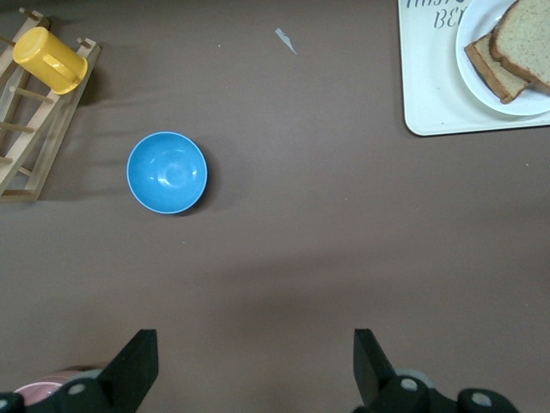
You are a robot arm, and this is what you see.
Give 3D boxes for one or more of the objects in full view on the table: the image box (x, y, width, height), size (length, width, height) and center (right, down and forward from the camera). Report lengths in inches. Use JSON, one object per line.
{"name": "blue bowl", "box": [126, 132, 81, 82], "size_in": [5.2, 4.8, 1.9], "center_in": [-7.1, -2.3, 22.6]}

